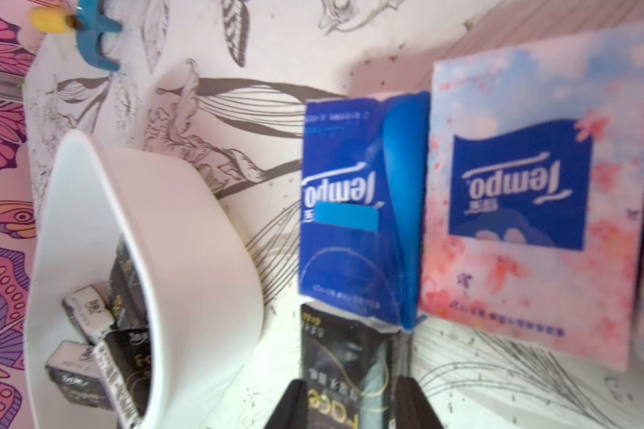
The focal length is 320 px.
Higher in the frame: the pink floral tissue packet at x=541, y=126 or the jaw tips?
The pink floral tissue packet at x=541, y=126.
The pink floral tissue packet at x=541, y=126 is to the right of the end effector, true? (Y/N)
Y.
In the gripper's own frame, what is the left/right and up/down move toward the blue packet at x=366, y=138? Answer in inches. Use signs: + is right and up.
0.2, 2.4
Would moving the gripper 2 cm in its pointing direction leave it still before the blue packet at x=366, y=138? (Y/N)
Y.
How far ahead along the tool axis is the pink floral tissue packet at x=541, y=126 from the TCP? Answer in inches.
0.7
